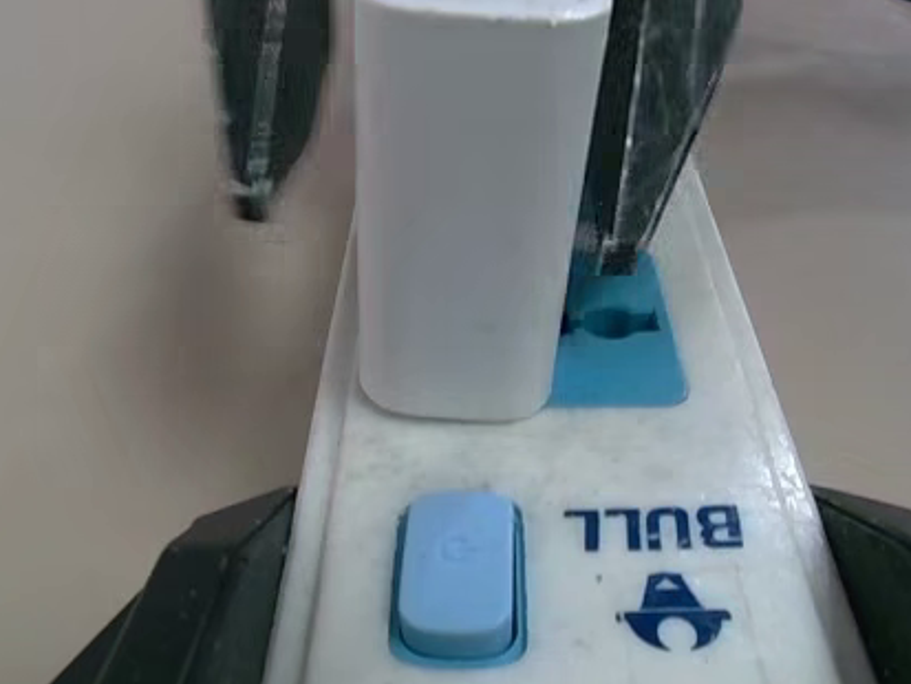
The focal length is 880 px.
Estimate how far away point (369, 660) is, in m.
0.081
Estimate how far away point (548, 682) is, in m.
0.080
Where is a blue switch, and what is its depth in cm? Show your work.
Location: (455, 576)
Opposite edges: (393, 576), (523, 576)
Apparent size = 523 - 393 = 130 px
True size ≈ 1.3 cm
Depth = focal length * true size / apparent size = 880 * 1.3 / 130 = 8.8 cm
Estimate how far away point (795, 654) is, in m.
0.081
